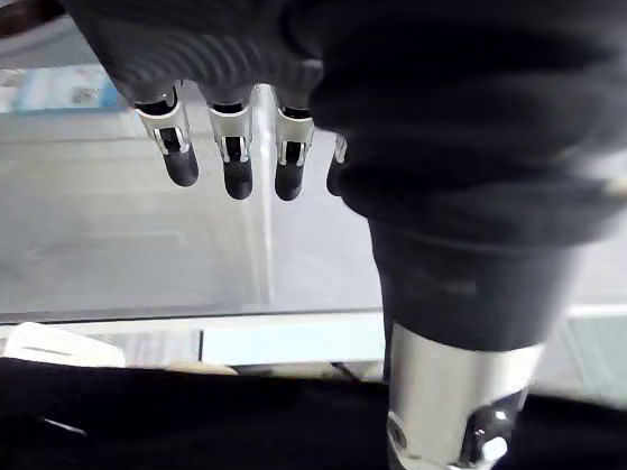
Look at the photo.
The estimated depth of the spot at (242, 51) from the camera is 0.072 m.
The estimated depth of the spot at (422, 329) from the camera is 0.072 m.
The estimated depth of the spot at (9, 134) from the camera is 0.321 m.
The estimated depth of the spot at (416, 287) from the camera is 0.066 m.
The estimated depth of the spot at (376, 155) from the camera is 0.063 m.
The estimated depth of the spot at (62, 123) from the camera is 0.314 m.
